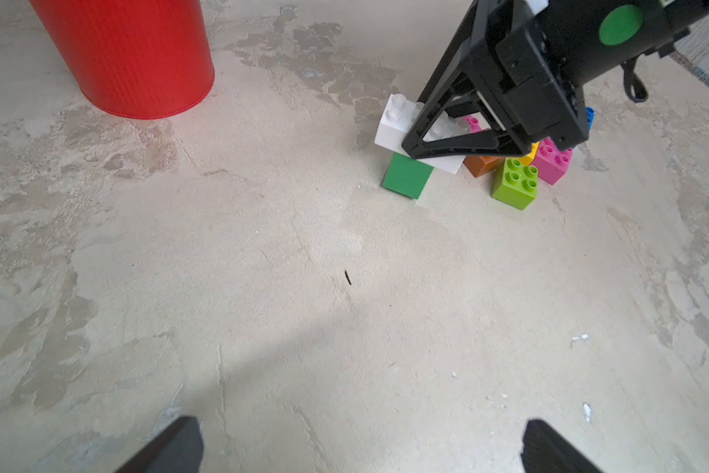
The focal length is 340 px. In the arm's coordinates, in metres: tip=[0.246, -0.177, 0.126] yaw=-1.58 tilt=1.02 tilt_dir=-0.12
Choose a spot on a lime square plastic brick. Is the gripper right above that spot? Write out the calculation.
Lime square plastic brick: pixel (515, 183)
Going straight down, the gripper lands at: (333, 449)
Gap right in the picture ≈ 0.144 m
Gap up in the picture ≈ 0.187 m
Picture right, in the arm's axes = (cos(yaw), sin(yaw)) = (cos(-1.58), sin(-1.58)) = (-0.009, -1.000)
Picture up, in the arm's axes = (-sin(yaw), cos(yaw)) = (1.000, -0.009)
Move = gap right * picture right + gap up * picture up = 0.144 * (-0.009, -1.000) + 0.187 * (1.000, -0.009) = (0.186, -0.146) m
New position = tip + move = (0.246, -0.177) + (0.186, -0.146) = (0.432, -0.323) m
Distance to move = sqrt(0.186^2 + (-0.146)^2) = 0.236 m
Lined up (within 0.02 m)? 0.236 >= 0.02, so no
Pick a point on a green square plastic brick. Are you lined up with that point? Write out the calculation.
Green square plastic brick: pixel (407, 177)
Going straight down, the gripper lands at: (333, 449)
Gap right in the picture ≈ 0.047 m
Gap up in the picture ≈ 0.175 m
Picture right, in the arm's axes = (cos(yaw), sin(yaw)) = (cos(-1.58), sin(-1.58)) = (-0.009, -1.000)
Picture up, in the arm's axes = (-sin(yaw), cos(yaw)) = (1.000, -0.009)
Move = gap right * picture right + gap up * picture up = 0.047 * (-0.009, -1.000) + 0.175 * (1.000, -0.009) = (0.175, -0.049) m
New position = tip + move = (0.246, -0.177) + (0.175, -0.049) = (0.421, -0.226) m
Distance to move = sqrt(0.175^2 + (-0.049)^2) = 0.182 m
Lined up (within 0.02 m)? 0.182 >= 0.02, so no
